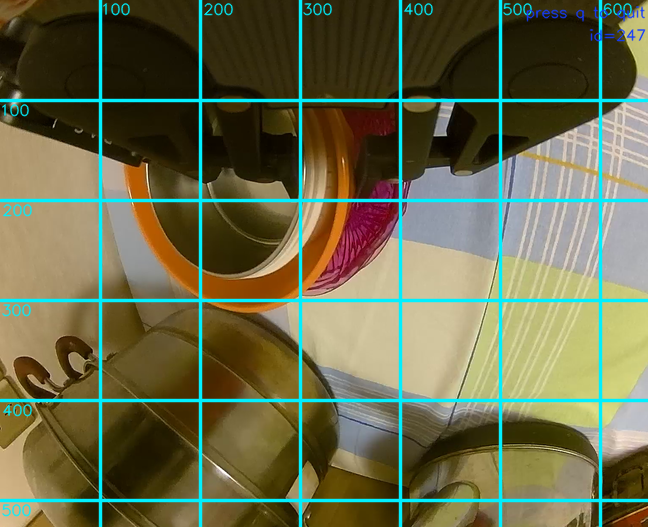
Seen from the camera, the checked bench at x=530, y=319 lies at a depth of 0.197 m.
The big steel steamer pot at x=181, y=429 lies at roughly 0.186 m from the camera.
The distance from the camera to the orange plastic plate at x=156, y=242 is 0.175 m.
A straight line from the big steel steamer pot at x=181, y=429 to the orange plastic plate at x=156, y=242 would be 0.130 m long.
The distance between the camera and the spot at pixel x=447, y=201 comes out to 0.193 m.
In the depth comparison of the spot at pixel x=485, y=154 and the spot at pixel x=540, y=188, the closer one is the spot at pixel x=485, y=154.
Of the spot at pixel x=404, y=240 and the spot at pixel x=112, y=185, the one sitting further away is the spot at pixel x=112, y=185.
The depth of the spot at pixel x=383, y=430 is 0.313 m.
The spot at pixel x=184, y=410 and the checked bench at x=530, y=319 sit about 0.266 m from each other.
